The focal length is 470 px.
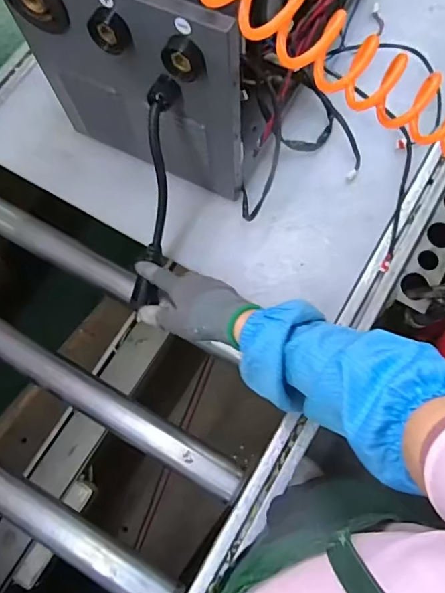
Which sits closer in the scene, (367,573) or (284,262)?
(367,573)

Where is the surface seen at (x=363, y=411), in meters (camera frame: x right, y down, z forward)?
(0.114, 0.093, 0.376)

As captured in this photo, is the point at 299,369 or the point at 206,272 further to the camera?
the point at 206,272

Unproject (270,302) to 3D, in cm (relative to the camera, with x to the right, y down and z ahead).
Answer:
(6.4, 0.9, 62.7)

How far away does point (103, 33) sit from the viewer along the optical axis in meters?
0.462

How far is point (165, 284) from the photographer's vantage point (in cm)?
54.9

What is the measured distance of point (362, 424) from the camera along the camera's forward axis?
1.226 ft

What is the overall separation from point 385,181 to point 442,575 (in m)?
0.558

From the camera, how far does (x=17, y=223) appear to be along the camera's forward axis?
0.704 metres

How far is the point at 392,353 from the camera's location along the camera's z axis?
384mm

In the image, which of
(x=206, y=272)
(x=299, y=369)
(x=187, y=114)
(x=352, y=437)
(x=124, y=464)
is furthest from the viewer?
(x=124, y=464)

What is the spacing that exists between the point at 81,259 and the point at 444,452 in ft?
1.750

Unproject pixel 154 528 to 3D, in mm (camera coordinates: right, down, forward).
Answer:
(-152, 518, 1043)

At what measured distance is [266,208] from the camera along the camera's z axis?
660 millimetres

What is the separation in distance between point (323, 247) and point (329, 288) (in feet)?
0.196

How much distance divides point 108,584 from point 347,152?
2.084ft

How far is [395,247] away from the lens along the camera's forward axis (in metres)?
0.636

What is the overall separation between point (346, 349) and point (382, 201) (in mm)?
333

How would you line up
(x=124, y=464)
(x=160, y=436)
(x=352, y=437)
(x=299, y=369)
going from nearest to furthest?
(x=352, y=437)
(x=299, y=369)
(x=160, y=436)
(x=124, y=464)

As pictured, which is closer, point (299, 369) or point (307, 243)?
point (299, 369)

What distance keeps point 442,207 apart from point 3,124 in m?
0.683

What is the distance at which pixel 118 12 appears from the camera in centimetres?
44.5

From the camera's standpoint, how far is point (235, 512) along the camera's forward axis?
540 mm
